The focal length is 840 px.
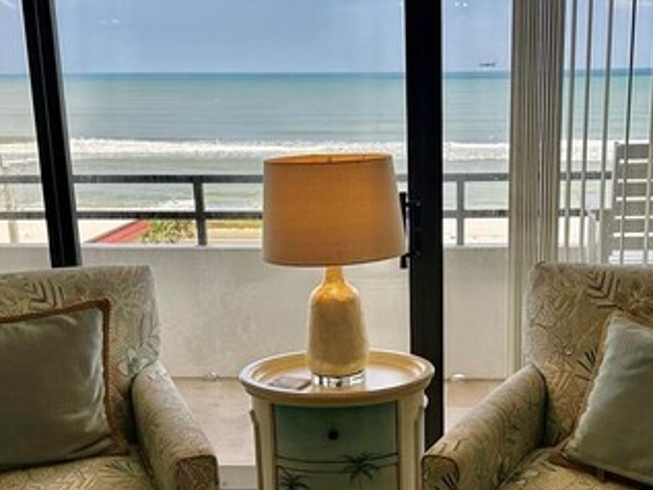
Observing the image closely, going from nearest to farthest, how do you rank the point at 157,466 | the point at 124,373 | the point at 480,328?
the point at 157,466 → the point at 124,373 → the point at 480,328

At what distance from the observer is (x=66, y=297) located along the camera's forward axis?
233 cm

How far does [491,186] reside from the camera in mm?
2627

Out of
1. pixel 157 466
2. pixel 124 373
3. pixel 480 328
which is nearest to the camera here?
pixel 157 466

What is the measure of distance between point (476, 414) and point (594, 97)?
3.62 ft

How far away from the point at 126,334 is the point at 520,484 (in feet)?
3.77

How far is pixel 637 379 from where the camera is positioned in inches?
72.5

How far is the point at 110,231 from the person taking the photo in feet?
9.48

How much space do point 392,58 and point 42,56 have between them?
3.55 feet

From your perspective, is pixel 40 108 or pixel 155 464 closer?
pixel 155 464

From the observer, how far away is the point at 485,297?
2729 mm

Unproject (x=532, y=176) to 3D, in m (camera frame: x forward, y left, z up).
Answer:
(2.55, -0.64, 0.22)

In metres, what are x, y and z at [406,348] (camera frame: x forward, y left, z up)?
(2.79, -0.27, -0.35)

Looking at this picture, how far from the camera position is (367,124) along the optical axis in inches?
107

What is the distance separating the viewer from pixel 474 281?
272cm

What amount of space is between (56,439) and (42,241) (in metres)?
0.96

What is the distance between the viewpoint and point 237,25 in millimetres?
2701

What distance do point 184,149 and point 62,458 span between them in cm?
111

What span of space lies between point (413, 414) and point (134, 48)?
1493 millimetres

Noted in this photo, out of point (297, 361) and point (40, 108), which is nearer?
point (297, 361)

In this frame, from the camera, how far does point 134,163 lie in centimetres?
284

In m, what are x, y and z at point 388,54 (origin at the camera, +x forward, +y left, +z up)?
(2.64, -0.20, 0.59)
